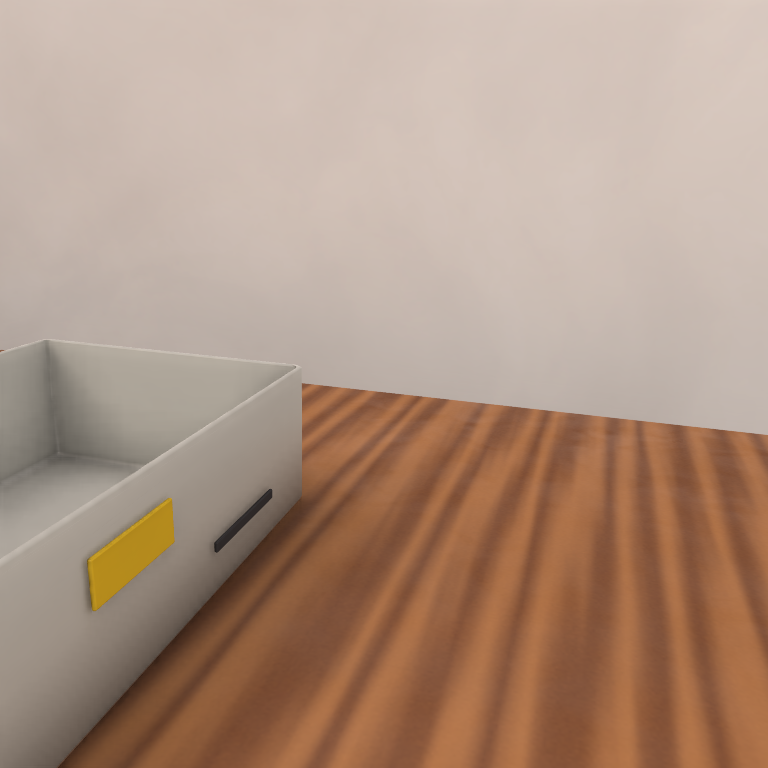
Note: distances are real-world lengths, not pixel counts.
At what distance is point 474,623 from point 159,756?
127 mm

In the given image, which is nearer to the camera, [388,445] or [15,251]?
[388,445]

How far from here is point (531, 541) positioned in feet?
1.153

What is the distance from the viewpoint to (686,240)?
2.146 feet

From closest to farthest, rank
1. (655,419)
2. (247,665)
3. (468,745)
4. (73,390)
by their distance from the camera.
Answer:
(468,745), (247,665), (73,390), (655,419)

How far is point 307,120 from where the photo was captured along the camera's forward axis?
2.355 feet

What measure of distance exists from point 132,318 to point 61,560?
26.69 inches

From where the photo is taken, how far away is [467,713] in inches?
9.36

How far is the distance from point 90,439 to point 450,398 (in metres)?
0.417

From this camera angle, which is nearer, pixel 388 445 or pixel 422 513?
pixel 422 513

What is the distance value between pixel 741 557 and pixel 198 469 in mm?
258

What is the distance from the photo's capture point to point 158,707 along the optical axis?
23.6 cm

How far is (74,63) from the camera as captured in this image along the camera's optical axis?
76.9 cm

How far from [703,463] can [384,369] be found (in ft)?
1.242

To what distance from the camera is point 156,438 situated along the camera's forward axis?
40.5 cm

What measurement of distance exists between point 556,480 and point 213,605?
220 mm

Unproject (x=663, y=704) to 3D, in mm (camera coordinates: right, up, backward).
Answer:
(96, -110, -245)

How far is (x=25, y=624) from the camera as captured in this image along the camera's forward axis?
0.623 ft

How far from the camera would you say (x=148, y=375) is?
39.5 cm

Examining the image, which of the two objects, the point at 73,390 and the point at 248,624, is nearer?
the point at 248,624

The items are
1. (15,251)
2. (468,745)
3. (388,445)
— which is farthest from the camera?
(15,251)

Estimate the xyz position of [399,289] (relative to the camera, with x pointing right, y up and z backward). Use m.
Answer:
(0.016, 0.098, -0.739)

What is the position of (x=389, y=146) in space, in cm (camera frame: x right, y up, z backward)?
(0.5, 23.5, -70.3)
